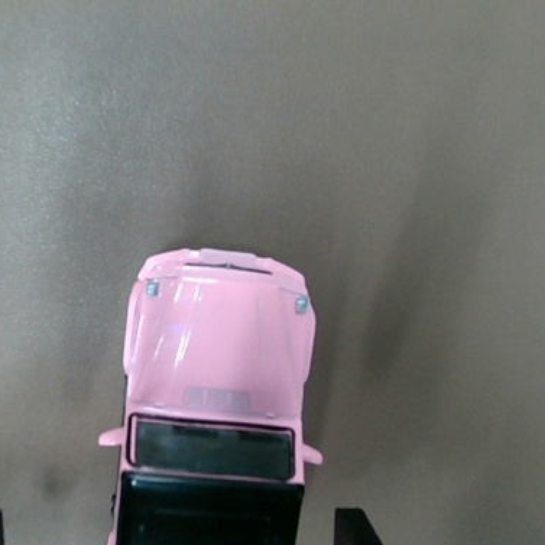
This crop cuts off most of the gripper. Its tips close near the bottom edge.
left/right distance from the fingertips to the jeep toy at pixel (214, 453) 0.013 meters to the right
